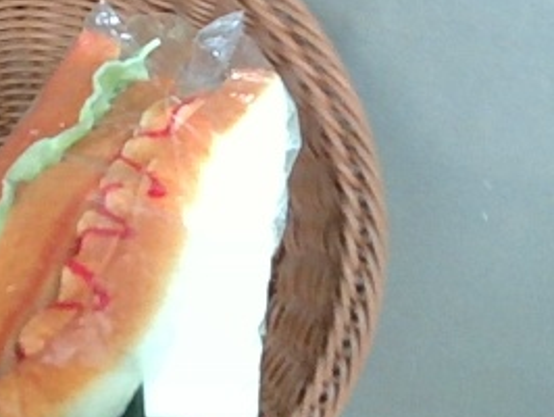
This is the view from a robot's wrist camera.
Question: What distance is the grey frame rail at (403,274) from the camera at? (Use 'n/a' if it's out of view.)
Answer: n/a

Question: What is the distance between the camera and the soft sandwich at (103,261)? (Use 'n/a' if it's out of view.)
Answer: 131 mm

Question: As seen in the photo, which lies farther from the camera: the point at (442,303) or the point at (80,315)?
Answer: the point at (442,303)

